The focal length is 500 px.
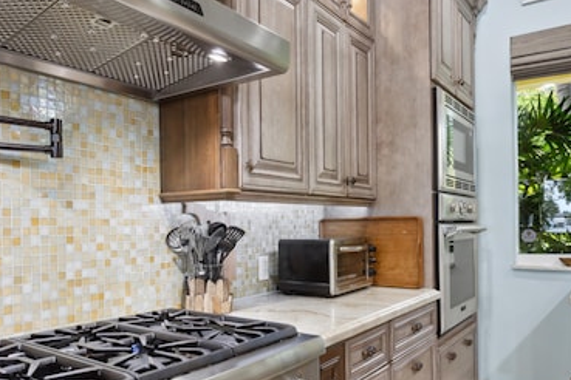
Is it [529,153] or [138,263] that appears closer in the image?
[138,263]

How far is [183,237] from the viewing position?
1884 mm

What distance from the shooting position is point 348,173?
7.88ft

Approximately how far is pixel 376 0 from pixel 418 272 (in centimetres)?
145

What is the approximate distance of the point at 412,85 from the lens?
2617mm

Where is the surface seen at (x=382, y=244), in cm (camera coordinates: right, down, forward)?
(50, 29, 259)

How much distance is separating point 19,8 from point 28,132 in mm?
422

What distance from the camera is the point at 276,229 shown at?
246 centimetres

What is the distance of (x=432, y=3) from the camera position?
2.64 meters

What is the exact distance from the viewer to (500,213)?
3.20m

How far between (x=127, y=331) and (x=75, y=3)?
0.89 meters

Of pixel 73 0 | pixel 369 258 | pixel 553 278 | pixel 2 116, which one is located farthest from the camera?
pixel 553 278

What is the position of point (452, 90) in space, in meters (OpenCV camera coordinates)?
(0.92, -0.54, 2.87)

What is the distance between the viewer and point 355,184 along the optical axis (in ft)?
8.03

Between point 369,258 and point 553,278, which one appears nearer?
point 369,258

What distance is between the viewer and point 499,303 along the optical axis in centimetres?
318

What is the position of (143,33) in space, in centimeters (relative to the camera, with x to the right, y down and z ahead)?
(-38, -41, 134)

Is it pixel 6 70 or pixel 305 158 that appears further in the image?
pixel 305 158

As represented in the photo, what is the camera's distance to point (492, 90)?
329 cm

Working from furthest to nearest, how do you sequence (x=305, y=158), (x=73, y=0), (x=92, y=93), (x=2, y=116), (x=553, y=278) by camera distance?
(x=553, y=278) > (x=305, y=158) > (x=92, y=93) > (x=2, y=116) > (x=73, y=0)

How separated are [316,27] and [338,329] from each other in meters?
1.30

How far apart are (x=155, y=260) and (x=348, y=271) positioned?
0.94 meters

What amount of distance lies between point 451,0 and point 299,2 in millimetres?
1249
